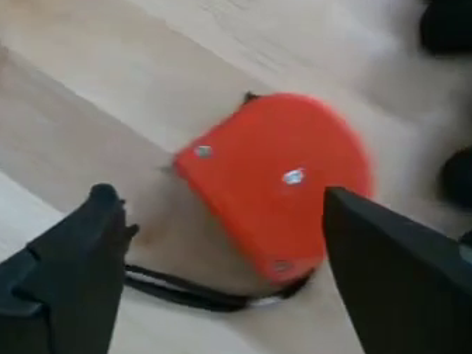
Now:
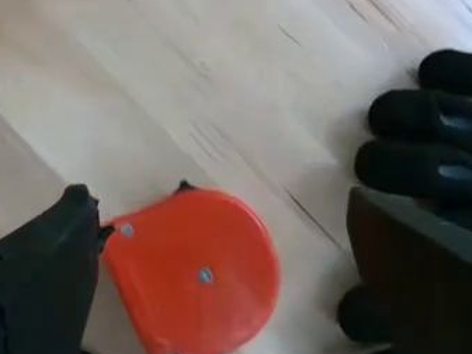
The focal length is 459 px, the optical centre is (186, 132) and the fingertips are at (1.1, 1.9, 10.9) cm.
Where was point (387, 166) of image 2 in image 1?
[456, 25]
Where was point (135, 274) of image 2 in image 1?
[222, 190]
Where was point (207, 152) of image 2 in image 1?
[261, 63]
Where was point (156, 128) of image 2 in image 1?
[205, 53]
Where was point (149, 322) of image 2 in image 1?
[248, 235]
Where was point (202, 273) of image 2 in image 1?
[290, 175]
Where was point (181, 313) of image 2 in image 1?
[279, 219]
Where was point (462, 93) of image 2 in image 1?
out of view
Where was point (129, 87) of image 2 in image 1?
[170, 21]
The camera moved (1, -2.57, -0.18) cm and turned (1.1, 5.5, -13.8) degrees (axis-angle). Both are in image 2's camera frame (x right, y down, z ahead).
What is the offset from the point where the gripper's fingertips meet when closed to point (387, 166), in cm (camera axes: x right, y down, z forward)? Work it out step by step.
In image 1: (456, 25)
Lens distortion: small
Corrected for the turn = (456, 25) rotated by (-1.1, -5.5, 13.8) degrees = (415, 98)
Disparity in y = 98 − 166 = -68 px
Pixels from centre = 98 − 132 = -34 px
Depth = (focal length × move down − pixels from centre × move ahead) ÷ disparity = (459 × (-2.57) − (-34) × (-0.18)) ÷ (-68) = (-1179.63 − 6.12) ÷ (-68) = -1185.75 ÷ (-68) = 17.4 cm
Right of the camera = (x − centre x) × depth ÷ focal length = (387 − 186) × 17.4 ÷ 459 = 7.6 cm
Down from the camera = (y − centre y) × depth ÷ focal length = (166 − 132) × 17.4 ÷ 459 = 1.3 cm
From the fingertips = (right, down, depth) − fingertips = (7.6, 1.3, 17.4) − (1.1, 1.9, 10.9) = (6.5, -0.6, 6.5) cm
Is that point where the fingertips would close? no
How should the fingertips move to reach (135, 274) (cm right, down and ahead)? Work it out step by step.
In image 1: (222, 190)
Lens distortion: small
Corrected for the turn = (222, 190) rotated by (-1.1, -5.5, 13.8) degrees = (162, 200)
Disparity in y = 200 − 274 = -74 px
Pixels from centre = 200 − 132 = 68 px
Depth = (focal length × move down − pixels from centre × move ahead) ÷ disparity = (459 × (-2.57) − 68 × (-0.18)) ÷ (-74) = (-1179.63 − (-12.24)) ÷ (-74) = -1167.39 ÷ (-74) = 15.8 cm
Right of the camera = (x − centre x) × depth ÷ focal length = (135 − 186) × 15.8 ÷ 459 = -1.8 cm
Down from the camera = (y − centre y) × depth ÷ focal length = (274 − 132) × 15.8 ÷ 459 = 4.9 cm
From the fingertips = (right, down, depth) − fingertips = (-1.8, 4.9, 15.8) − (1.1, 1.9, 10.9) = (-2.9, 3.0, 4.9) cm
Is that point where the fingertips would close? no
